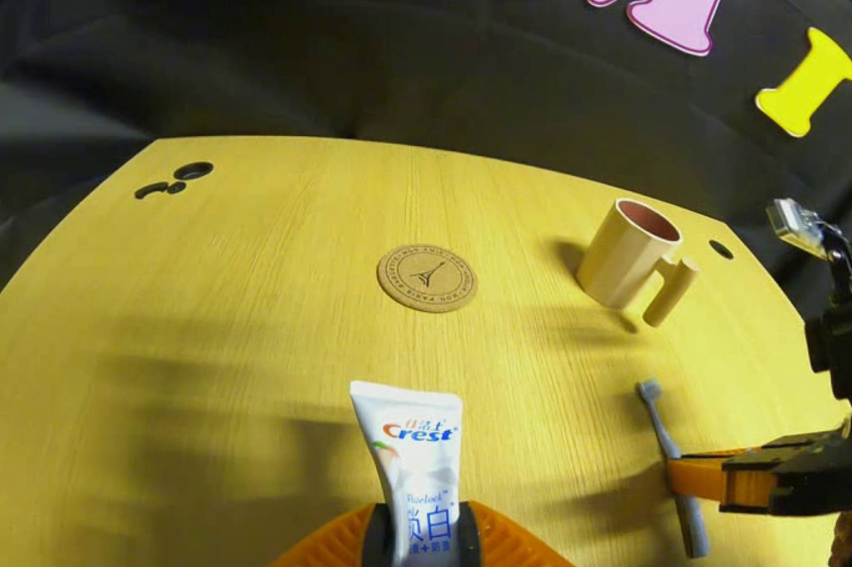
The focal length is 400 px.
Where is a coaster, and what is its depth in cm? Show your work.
Location: (424, 276)
Edge pixels: (379, 278), (475, 278)
Size in pixels = 475 − 379 = 96 px
Real size ≈ 9.0 cm
Distance from the camera = focal length × real size ÷ size in pixels = 400 × 9.0 ÷ 96 = 37.5 cm
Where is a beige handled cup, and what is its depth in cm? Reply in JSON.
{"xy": [635, 245], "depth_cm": 32.0}
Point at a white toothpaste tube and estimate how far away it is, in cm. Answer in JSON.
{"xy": [407, 416], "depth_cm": 13.6}
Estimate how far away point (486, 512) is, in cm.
12.8
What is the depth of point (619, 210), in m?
0.321
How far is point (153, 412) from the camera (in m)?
0.222
